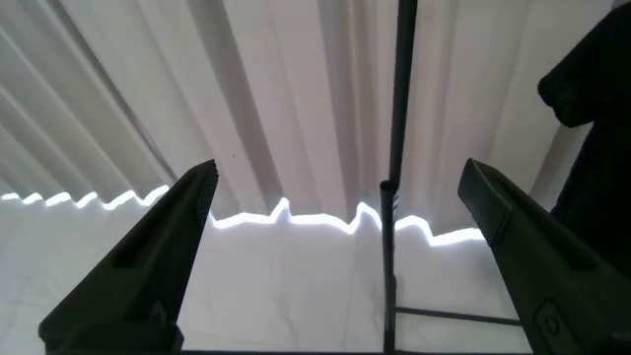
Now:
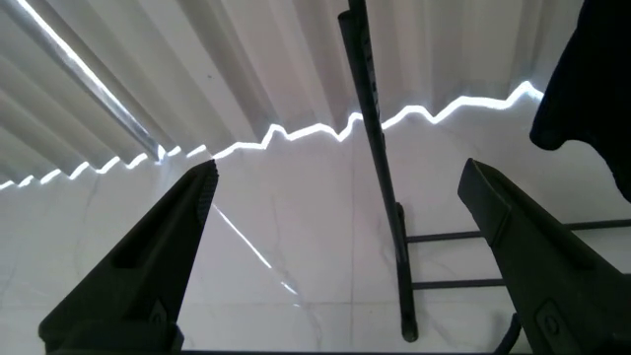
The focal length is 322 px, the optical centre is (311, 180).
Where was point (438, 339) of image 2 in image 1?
out of view
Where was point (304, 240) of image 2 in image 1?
[299, 311]
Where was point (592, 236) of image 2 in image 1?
hidden
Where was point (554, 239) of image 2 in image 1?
on the gripper
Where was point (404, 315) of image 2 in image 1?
out of view
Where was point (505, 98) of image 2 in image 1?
hidden
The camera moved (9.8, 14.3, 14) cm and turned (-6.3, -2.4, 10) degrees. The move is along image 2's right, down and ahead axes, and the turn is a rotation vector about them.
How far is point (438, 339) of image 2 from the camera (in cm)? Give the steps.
In image 1: out of view, so can't triangulate
Depth by eye ≈ 78.3 cm
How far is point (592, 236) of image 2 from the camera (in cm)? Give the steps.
In image 1: hidden, so can't triangulate
Depth by eye ≈ 82.4 cm
